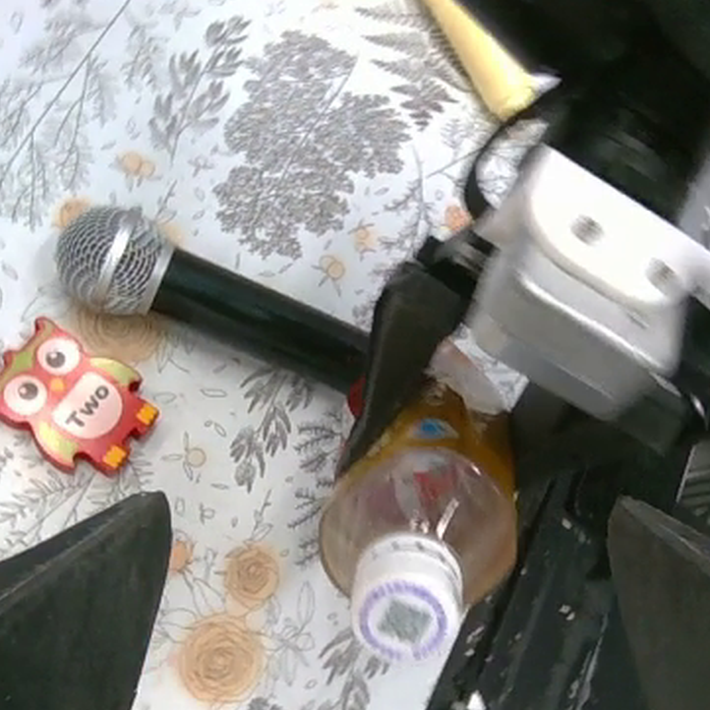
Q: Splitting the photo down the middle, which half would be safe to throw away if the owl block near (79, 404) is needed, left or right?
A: Right
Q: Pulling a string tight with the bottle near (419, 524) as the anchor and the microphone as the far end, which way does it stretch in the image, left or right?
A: Left
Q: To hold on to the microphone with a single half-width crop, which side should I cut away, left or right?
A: Right
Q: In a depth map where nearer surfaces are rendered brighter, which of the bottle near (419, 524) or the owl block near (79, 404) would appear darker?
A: The owl block
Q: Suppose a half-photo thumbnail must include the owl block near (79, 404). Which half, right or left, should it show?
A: Left
